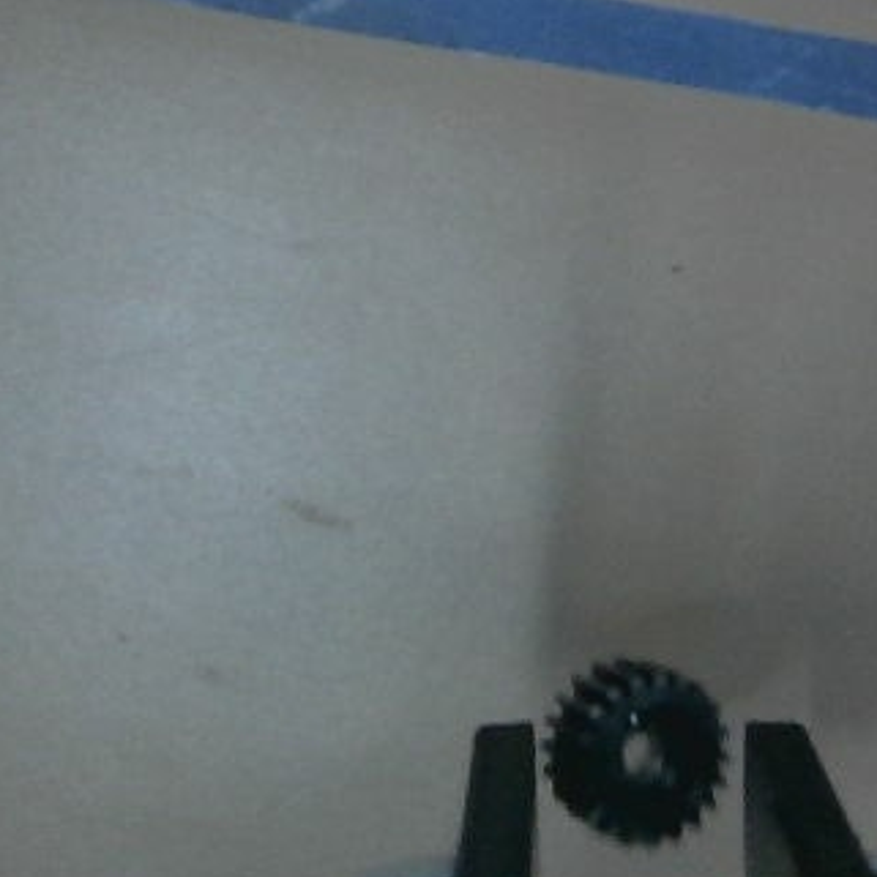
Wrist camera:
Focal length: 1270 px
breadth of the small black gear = 23 millimeters.
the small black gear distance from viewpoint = 173 millimeters.
